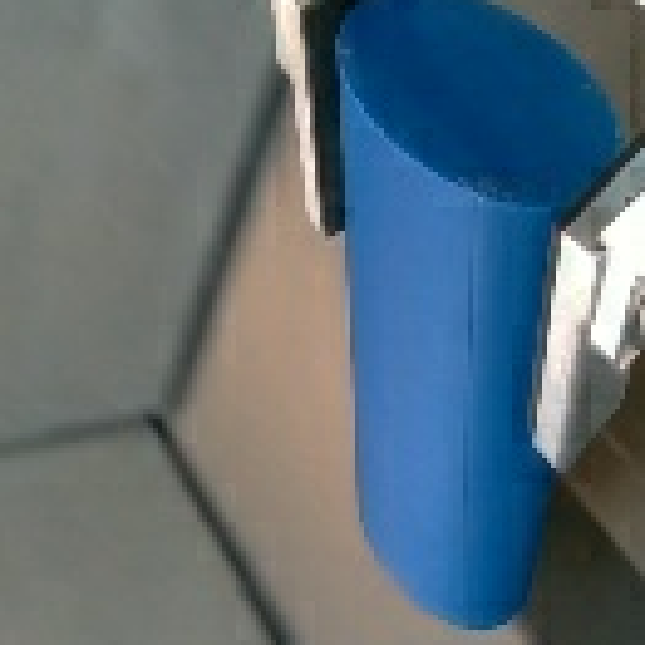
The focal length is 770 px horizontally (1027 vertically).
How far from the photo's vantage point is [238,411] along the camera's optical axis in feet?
1.291

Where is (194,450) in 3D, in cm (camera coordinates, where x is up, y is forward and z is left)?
(-5.2, 42.1, 6.8)

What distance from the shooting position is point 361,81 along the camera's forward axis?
5.08 inches

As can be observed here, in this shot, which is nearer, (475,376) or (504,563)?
(475,376)

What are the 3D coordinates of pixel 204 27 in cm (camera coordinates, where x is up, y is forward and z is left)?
(9.8, 36.4, 5.1)

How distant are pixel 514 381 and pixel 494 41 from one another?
0.045 meters

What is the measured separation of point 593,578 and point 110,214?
0.883ft

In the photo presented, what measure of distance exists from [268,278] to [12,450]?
0.181m

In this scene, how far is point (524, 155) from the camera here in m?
0.121

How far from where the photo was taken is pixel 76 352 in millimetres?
426

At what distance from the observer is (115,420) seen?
438 millimetres

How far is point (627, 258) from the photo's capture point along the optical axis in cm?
9.9

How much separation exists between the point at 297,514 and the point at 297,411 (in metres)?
0.037

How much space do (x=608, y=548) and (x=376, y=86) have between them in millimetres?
167

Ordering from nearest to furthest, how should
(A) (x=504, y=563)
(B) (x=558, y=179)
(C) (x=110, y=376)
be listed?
(B) (x=558, y=179)
(A) (x=504, y=563)
(C) (x=110, y=376)

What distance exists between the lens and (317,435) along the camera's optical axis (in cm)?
35.4

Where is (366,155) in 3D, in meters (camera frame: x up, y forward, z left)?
(0.020, 0.127, -0.007)

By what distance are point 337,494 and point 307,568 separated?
3.4 centimetres

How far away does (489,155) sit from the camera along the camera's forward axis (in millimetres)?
120

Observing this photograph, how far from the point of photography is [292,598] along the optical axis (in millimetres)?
365

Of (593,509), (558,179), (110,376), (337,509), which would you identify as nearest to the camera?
(558,179)

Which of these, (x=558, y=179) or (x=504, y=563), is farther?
(x=504, y=563)

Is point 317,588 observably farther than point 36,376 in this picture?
No
